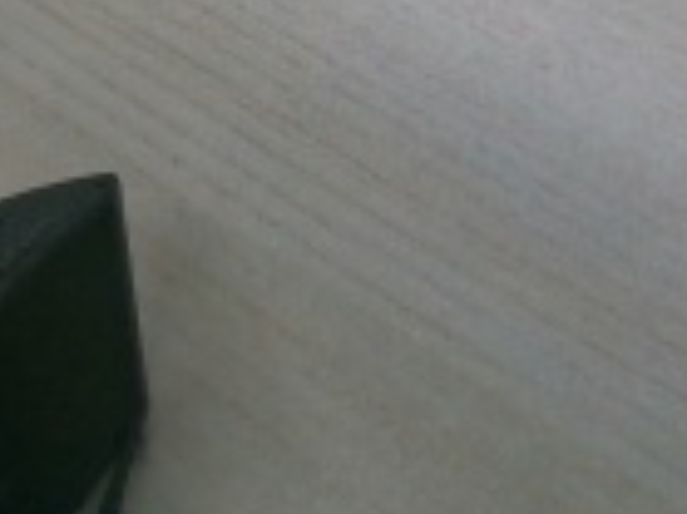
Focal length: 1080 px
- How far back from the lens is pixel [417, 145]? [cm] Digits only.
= 10.9
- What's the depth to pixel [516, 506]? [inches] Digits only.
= 3.7
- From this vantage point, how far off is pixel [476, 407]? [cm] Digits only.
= 9.8
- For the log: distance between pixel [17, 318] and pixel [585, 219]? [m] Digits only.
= 0.052
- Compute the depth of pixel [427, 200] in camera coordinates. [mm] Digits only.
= 106
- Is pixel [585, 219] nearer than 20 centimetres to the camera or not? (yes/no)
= Yes
